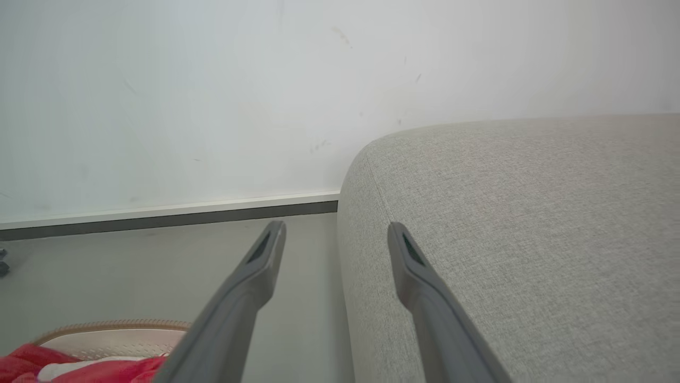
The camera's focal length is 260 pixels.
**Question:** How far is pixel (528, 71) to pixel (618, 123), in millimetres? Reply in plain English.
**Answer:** The straight-line distance between pixel (528, 71) and pixel (618, 123) is 329 millimetres.

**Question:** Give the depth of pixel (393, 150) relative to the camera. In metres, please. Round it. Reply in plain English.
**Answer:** In camera coordinates, pixel (393, 150) has a depth of 0.33 metres.

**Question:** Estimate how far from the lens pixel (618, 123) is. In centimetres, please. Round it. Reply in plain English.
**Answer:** Measured from the camera, pixel (618, 123) is 31 centimetres away.

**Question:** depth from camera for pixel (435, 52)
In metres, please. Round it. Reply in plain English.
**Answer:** Pixel (435, 52) has a depth from the camera of 0.52 metres.

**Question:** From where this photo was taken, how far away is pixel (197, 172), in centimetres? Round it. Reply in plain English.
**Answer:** Pixel (197, 172) sits 64 centimetres from the camera.

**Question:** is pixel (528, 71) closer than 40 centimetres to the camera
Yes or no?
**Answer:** No.

